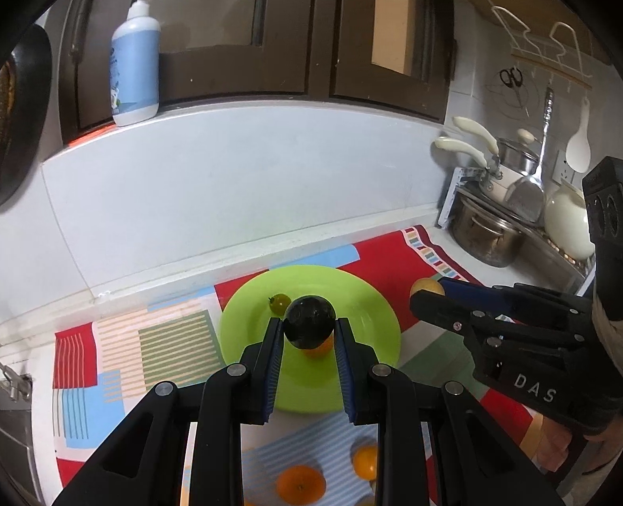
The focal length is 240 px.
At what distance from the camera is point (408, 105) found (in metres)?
0.410

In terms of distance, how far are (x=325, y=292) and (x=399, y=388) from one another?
267 mm

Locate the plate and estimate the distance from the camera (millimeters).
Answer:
(307, 388), 218 millimeters

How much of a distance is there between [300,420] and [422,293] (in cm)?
17.2

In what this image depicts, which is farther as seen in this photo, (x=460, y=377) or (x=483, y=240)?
(x=483, y=240)

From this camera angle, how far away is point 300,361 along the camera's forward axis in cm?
24.9

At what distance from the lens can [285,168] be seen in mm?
300

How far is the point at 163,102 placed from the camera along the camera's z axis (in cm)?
22.0

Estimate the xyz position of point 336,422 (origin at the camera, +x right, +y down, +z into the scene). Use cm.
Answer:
(2.5, 16.7, 19.7)

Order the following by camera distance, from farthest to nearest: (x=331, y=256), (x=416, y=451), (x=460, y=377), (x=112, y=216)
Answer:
(x=331, y=256) → (x=460, y=377) → (x=112, y=216) → (x=416, y=451)

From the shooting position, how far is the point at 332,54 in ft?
0.936

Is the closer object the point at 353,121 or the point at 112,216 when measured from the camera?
the point at 112,216

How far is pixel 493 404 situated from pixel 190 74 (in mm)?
566

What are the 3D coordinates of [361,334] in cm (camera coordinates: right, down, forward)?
(6.1, 9.9, 28.2)

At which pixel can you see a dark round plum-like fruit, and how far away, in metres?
(310, 328), 0.110 metres

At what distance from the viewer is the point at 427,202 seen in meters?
0.511

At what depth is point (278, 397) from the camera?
0.202 meters

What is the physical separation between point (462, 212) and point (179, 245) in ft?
1.793

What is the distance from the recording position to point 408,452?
0.042 m
